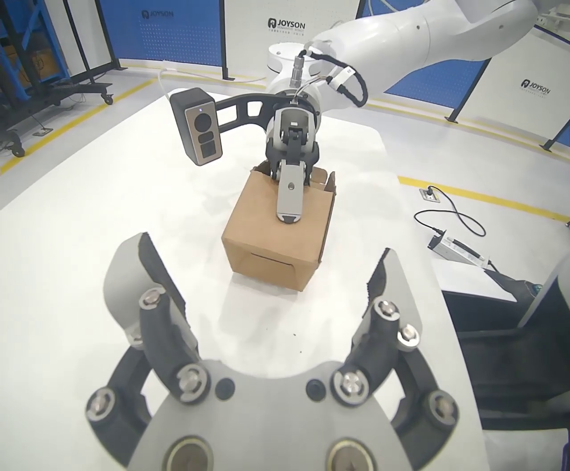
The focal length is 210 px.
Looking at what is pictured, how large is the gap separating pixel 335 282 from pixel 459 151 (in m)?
2.66

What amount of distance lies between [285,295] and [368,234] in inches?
6.52

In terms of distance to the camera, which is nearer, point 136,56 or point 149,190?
point 149,190

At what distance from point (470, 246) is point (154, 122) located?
5.292 feet

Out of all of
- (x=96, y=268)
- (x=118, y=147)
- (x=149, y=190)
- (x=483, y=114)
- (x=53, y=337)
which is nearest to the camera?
(x=53, y=337)

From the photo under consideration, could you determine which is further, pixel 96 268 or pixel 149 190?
pixel 149 190

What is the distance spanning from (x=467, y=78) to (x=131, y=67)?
424.9 centimetres

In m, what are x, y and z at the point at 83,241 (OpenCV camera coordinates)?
(-0.225, 0.002, 0.244)

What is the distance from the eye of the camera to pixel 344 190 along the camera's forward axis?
0.38 meters

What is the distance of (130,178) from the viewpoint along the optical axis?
1.074ft

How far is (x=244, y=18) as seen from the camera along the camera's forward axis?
214.2cm

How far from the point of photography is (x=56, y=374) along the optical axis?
15.7 centimetres

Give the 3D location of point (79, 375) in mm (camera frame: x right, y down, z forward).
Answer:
(-157, 111, 160)

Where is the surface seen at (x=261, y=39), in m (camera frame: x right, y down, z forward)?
(-0.124, -2.237, 2.273)

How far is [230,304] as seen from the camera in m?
0.22

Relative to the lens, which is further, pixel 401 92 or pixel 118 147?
pixel 401 92

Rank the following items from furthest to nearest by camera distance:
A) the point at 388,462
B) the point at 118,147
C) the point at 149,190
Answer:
the point at 118,147 → the point at 149,190 → the point at 388,462

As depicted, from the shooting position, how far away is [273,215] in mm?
185

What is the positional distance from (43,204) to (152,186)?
0.470 ft

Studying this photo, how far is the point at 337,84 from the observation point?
0.689ft

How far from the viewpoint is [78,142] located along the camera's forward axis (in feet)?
4.81

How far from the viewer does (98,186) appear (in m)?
0.31

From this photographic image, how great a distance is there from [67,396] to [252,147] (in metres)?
0.44
